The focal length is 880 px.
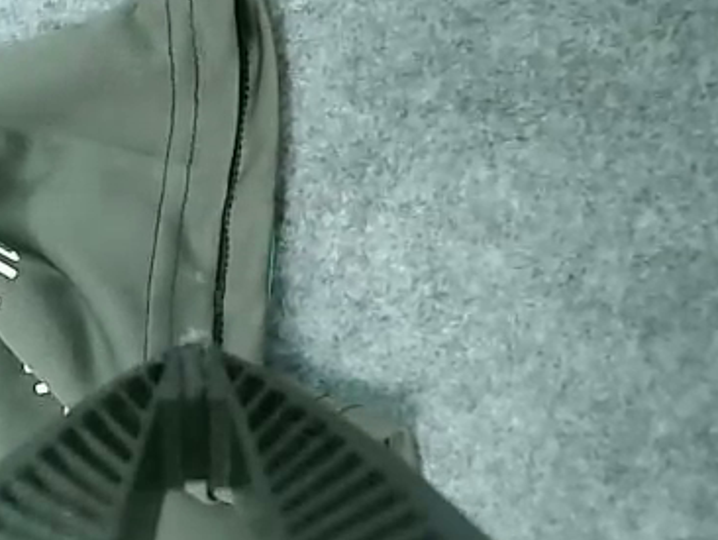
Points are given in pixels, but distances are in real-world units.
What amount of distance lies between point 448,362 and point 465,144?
0.195ft

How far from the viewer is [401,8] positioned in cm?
23.4

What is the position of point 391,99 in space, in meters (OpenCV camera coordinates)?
(0.009, -0.046, 0.237)

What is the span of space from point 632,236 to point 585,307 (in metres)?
0.02

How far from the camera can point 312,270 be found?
9.55 inches

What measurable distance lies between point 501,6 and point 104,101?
107 millimetres

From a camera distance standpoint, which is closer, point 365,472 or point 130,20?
point 365,472

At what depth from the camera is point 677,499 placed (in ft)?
0.84

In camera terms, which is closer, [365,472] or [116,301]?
[365,472]

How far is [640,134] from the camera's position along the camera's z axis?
0.24 metres

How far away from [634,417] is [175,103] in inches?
5.88

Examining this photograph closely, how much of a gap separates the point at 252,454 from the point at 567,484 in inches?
6.62

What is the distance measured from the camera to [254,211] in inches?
8.99

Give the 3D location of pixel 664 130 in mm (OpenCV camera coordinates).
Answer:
(79, -37, 242)

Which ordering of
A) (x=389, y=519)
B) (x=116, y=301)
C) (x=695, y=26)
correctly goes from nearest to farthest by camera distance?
(x=389, y=519) < (x=116, y=301) < (x=695, y=26)

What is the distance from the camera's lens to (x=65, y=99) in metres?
0.22

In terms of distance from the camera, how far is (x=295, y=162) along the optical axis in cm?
23.7

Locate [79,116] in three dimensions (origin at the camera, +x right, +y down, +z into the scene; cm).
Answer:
(-7.3, -4.0, 22.4)

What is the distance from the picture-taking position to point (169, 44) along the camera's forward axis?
22.0cm

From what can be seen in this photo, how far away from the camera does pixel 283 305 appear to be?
0.24 meters

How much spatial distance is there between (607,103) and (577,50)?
0.02 meters

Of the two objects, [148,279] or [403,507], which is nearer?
[403,507]

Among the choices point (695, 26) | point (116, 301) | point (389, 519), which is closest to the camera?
point (389, 519)
